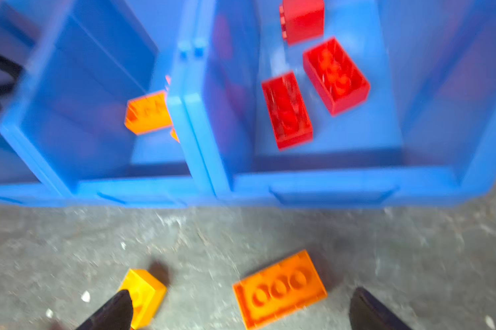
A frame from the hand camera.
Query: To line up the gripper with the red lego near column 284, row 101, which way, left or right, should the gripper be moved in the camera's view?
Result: Right.
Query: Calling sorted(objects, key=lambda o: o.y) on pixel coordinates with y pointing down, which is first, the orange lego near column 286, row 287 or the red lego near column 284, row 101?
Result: The red lego.
